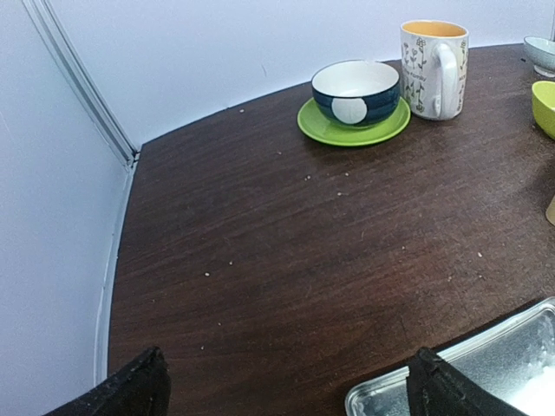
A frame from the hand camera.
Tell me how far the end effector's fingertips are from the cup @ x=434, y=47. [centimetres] 33.9 cm.
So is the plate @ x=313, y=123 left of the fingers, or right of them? Right.
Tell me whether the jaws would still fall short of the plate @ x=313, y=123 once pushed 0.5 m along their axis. No.
